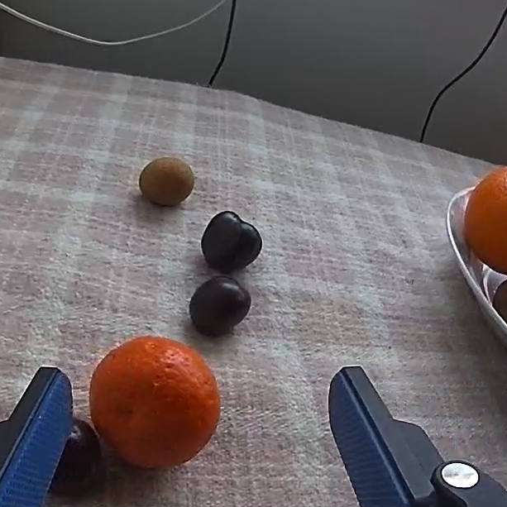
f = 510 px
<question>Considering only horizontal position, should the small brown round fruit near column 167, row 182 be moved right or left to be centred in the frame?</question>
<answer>right</answer>
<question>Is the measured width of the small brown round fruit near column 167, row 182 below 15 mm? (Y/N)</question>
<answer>N</answer>
